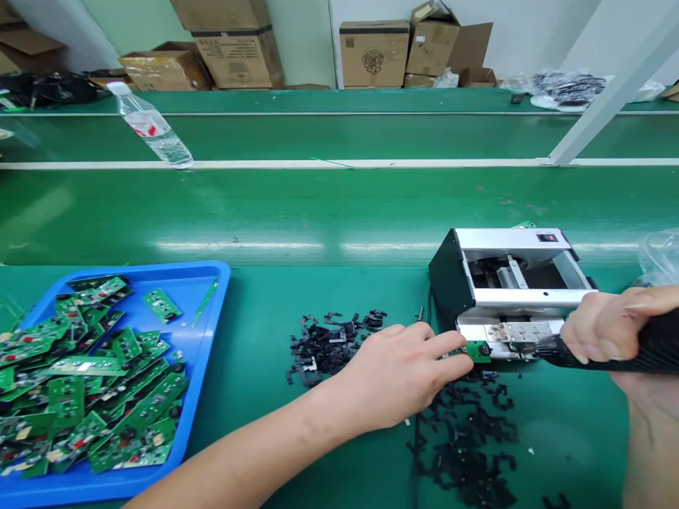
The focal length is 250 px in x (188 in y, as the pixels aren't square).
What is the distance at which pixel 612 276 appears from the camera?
1.271 ft

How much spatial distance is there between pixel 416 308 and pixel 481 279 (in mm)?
114

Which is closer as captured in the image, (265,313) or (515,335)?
(515,335)

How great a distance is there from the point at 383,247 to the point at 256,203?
0.327 m

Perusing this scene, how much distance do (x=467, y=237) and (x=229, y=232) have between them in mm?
450

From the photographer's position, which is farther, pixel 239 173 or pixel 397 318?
pixel 239 173

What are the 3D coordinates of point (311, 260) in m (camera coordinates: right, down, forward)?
(-0.050, 0.015, 0.467)

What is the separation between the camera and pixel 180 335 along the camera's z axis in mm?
392

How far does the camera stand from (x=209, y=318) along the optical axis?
0.374 m

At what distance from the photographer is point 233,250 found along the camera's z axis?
1.641ft

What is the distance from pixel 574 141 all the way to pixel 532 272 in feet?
1.711

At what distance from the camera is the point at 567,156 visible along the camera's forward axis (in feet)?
1.930

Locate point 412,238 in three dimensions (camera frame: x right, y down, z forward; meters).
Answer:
(0.144, -0.041, 0.484)

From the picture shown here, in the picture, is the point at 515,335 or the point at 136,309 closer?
the point at 515,335

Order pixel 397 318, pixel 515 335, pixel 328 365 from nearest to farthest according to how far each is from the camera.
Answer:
pixel 515 335, pixel 328 365, pixel 397 318

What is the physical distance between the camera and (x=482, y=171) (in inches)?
24.71

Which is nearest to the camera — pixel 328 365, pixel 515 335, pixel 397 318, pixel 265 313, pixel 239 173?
pixel 515 335

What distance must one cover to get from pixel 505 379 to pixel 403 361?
0.210 m

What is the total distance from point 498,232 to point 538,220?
12.52 inches

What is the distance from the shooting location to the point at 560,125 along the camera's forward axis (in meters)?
0.898

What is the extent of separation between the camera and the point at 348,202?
0.576 meters

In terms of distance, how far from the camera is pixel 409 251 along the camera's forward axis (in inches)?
18.13

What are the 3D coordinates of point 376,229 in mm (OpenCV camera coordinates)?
(77, -67, 508)
